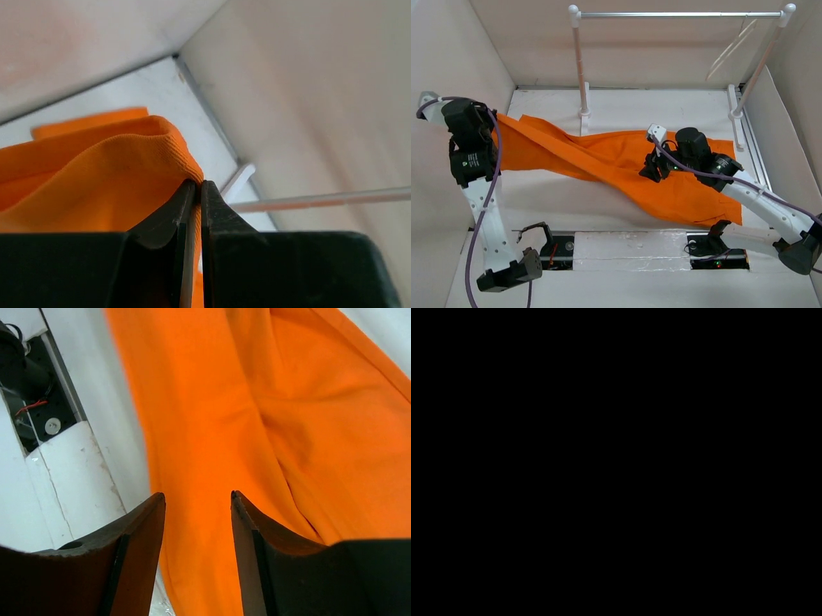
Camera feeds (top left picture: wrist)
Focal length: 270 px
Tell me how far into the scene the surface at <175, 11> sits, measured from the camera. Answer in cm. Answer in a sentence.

The distance from the camera to the surface at <175, 11> comes out to 45 cm.

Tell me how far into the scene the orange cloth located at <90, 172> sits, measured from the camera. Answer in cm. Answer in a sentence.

The distance from the camera to the orange cloth located at <90, 172> comes out to 15 cm.

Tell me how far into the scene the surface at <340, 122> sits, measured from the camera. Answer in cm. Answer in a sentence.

The distance from the camera to the surface at <340, 122> comes out to 58 cm.

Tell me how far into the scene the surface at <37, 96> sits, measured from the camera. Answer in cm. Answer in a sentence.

The distance from the camera to the surface at <37, 96> comes out to 44 cm.

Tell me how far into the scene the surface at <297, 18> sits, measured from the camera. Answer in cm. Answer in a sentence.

The distance from the camera to the surface at <297, 18> comes out to 53 cm.

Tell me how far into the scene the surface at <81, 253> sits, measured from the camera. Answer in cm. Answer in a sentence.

The distance from the camera to the surface at <81, 253> comes out to 3 cm.

